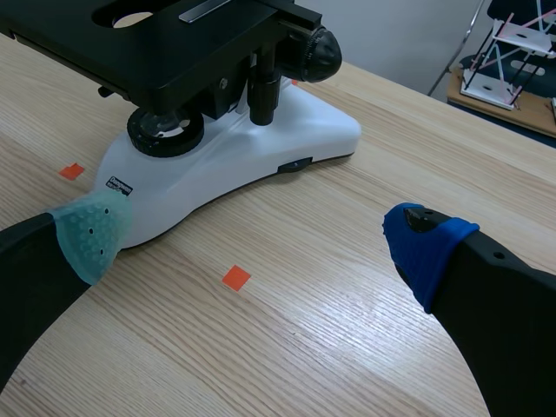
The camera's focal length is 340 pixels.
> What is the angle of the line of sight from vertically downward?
35 degrees
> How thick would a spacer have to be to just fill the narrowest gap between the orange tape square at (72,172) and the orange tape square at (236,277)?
19.5 cm
